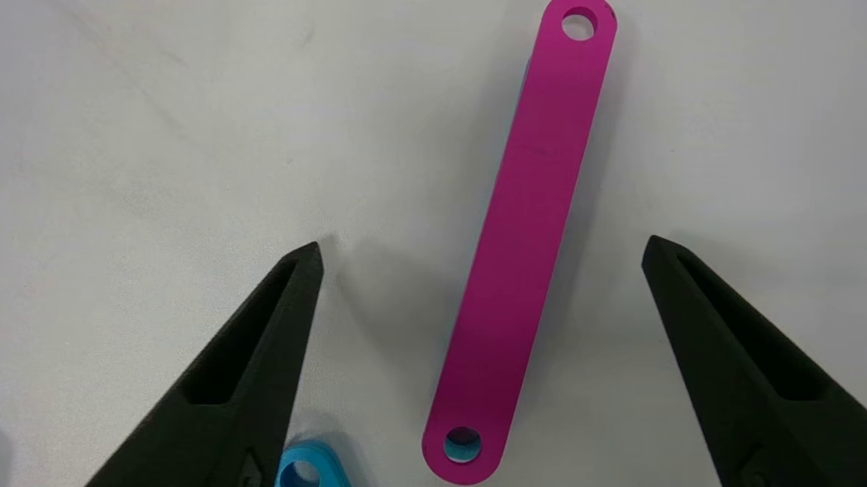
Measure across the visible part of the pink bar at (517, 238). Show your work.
Real size: about 2.0 cm
Endpoints: (482, 228), (557, 250)
Apparent size = sqrt((557 - 482)^2 + (250 - 228)^2) = 78 px
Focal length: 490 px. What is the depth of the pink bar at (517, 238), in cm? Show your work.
Depth = focal length * real size / apparent size = 490 * 2.0 / 78 = 12.6 cm
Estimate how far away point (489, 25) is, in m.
0.14
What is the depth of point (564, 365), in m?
0.13
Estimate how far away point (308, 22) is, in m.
0.14
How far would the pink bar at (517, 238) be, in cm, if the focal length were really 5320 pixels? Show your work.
Depth = focal length * real size / apparent size = 5320 * 2.0 / 78 = 136.4 cm
